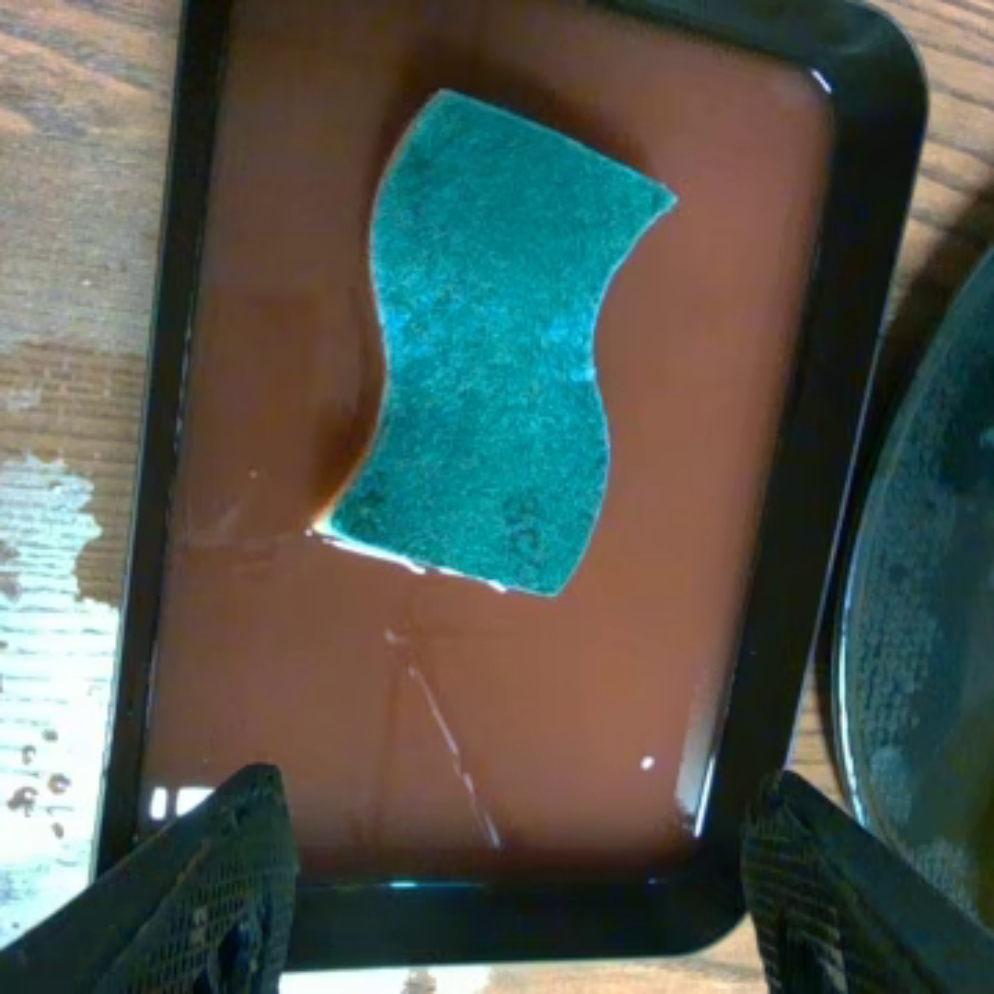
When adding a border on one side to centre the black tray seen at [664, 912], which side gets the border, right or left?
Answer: Right.
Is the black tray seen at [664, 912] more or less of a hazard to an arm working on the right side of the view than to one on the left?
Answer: More.
